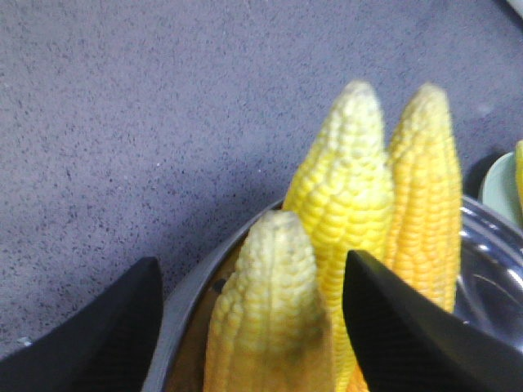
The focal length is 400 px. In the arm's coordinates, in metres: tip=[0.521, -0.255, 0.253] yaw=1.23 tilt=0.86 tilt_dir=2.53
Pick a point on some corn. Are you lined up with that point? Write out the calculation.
Corn: pixel (270, 340)
Where the gripper would land if it went straight down: (253, 281)
Error right in the image ≈ 0.008 m
Error up in the image ≈ -0.016 m
Image right, in the arm's axes = (cos(yaw), sin(yaw)) = (cos(1.23), sin(1.23)) = (0.334, 0.942)
Image up, in the arm's axes = (-sin(yaw), cos(yaw)) = (-0.942, 0.334)
Move = error right × image right + error up × image up = 0.008 × (0.334, 0.942) + (-0.016) × (-0.942, 0.334) = (0.018, 0.002) m
New position = tip + move = (0.521, -0.255) + (0.018, 0.002) = (0.539, -0.253) m
Distance to move = √(0.018² + 0.002²) = 0.018 m
Lined up (within 0.02 m)? 0.018 < 0.02, so yes
